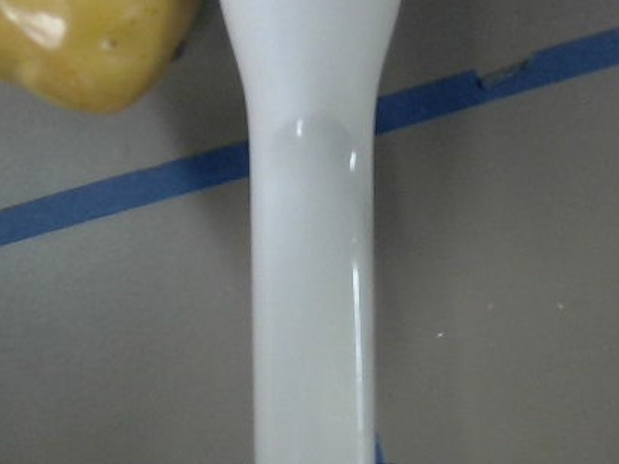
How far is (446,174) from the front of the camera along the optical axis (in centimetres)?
20.3

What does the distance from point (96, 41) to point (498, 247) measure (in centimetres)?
13.4

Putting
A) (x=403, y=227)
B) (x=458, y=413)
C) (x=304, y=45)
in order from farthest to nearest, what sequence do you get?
(x=458, y=413), (x=403, y=227), (x=304, y=45)

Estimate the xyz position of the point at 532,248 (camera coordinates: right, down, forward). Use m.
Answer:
(0.067, 0.005, 0.216)

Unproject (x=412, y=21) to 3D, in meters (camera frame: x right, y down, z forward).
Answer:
(0.027, -0.055, 0.187)

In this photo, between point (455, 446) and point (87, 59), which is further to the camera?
point (455, 446)

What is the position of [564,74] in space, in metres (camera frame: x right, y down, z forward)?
(0.070, -0.043, 0.199)

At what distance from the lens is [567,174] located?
210mm

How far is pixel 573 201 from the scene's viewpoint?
0.700 ft

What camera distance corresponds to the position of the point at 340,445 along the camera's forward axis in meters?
0.12

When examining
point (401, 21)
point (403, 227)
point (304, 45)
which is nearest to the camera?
point (304, 45)

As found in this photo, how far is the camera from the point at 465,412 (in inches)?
9.20

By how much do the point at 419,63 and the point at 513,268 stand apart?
70 mm

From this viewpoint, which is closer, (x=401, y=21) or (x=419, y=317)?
(x=401, y=21)

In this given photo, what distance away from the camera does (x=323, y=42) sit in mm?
124

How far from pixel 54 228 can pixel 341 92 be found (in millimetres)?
101

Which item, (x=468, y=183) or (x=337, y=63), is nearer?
(x=337, y=63)

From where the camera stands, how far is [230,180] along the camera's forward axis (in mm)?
192

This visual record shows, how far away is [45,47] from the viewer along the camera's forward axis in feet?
0.43

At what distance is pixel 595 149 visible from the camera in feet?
0.69

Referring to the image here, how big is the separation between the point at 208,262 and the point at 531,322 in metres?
0.10

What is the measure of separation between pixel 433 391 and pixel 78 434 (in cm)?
11.4

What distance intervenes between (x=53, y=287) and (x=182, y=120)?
61 mm
